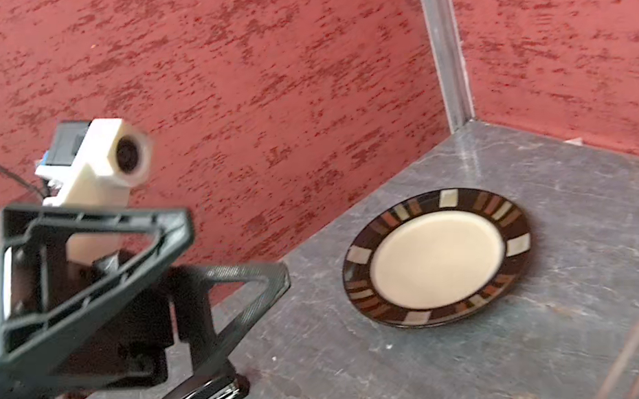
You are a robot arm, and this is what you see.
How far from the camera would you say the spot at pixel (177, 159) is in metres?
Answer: about 0.638 m
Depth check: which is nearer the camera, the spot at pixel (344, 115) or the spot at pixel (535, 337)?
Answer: the spot at pixel (535, 337)
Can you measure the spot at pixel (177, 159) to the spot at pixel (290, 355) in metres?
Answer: about 0.284 m
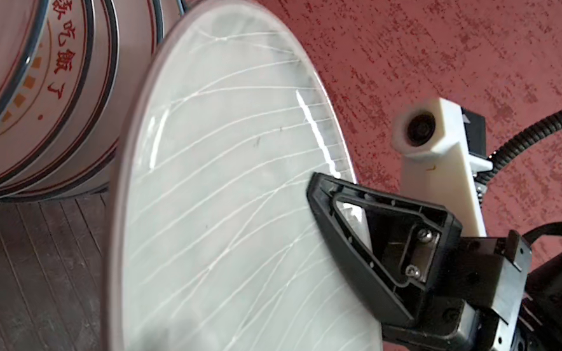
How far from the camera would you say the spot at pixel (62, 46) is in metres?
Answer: about 0.226 m
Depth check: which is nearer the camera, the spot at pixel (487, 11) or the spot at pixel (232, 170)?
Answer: the spot at pixel (232, 170)
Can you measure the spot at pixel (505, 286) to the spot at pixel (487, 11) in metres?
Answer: about 0.603 m
